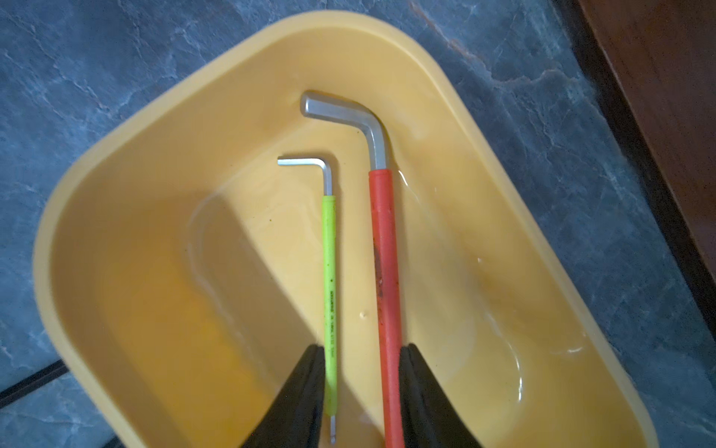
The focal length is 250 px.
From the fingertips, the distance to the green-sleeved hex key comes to eight centimetres.
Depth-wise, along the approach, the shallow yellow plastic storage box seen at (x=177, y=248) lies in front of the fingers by five centimetres.
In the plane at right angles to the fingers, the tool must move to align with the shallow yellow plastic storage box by ten centimetres left and one centimetre up.
